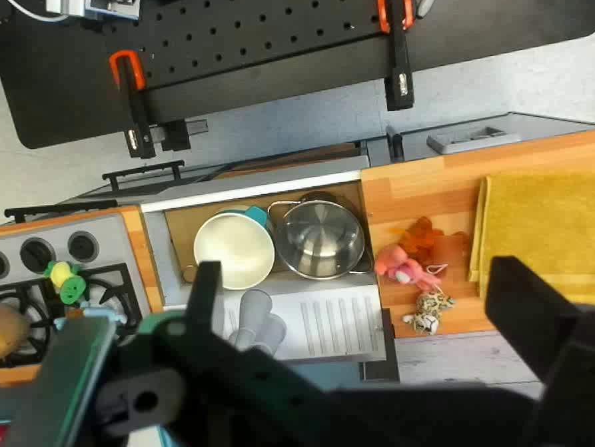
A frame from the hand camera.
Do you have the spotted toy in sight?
yes

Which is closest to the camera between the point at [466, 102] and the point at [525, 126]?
the point at [525, 126]

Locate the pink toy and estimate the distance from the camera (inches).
[394, 259], 25.0 in

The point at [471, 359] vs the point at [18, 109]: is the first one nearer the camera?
no

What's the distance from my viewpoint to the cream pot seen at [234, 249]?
31.3 in

